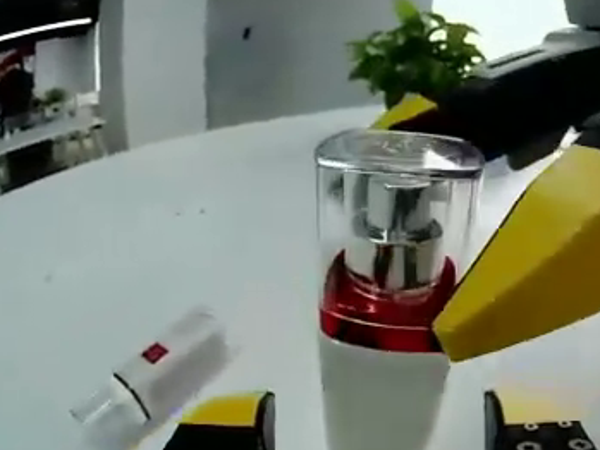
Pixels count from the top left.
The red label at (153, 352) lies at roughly 21 cm from the camera.
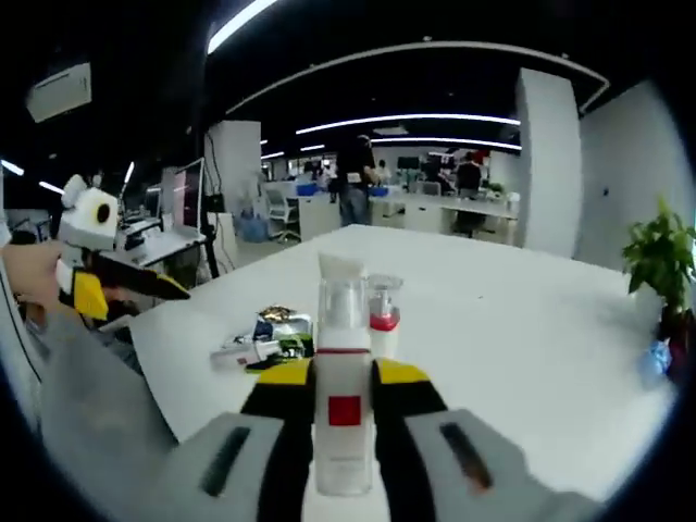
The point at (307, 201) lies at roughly 302 cm from the camera.
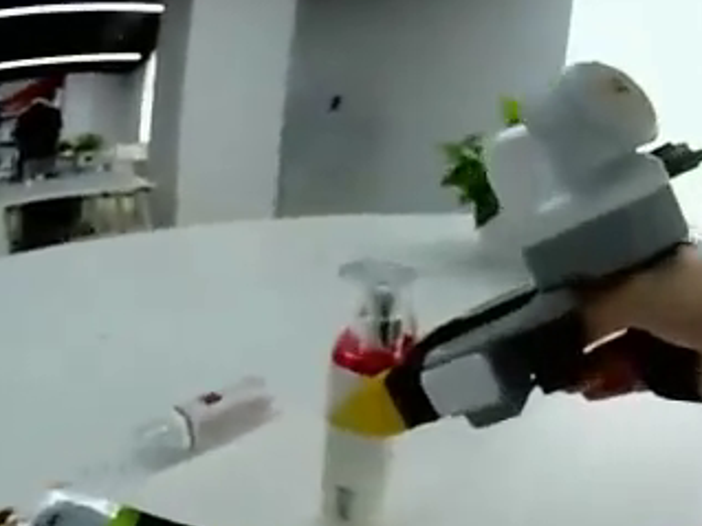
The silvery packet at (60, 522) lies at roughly 22 cm from the camera.
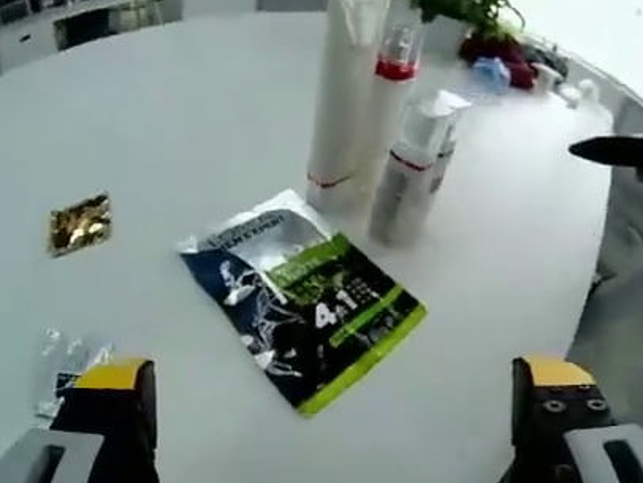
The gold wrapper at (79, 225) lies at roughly 24 cm from the camera.
